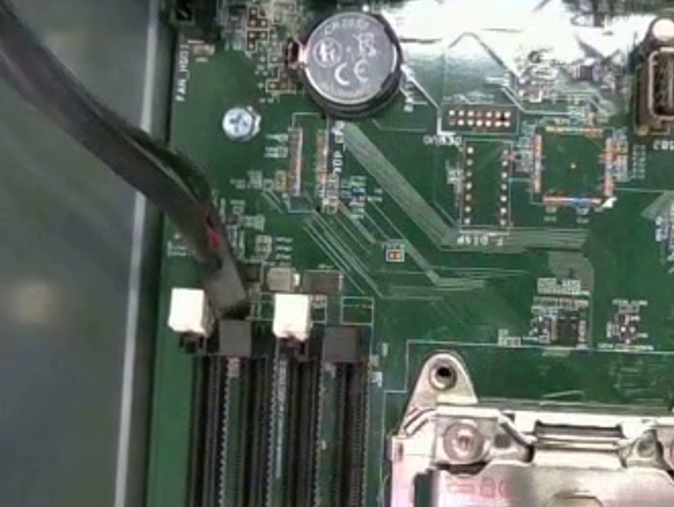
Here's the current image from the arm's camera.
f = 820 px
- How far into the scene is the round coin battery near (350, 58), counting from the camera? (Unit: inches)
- Around 6.7 inches.
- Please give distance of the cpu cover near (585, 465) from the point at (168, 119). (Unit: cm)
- About 11.5 centimeters apart.
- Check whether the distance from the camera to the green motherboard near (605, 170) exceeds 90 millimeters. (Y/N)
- Y
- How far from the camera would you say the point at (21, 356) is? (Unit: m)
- Roughly 0.137 meters from the viewpoint.
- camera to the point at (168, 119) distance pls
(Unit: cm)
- The point at (168, 119) sits about 18.5 centimeters away.
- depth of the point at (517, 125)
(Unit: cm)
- About 17.0 centimeters from the camera.
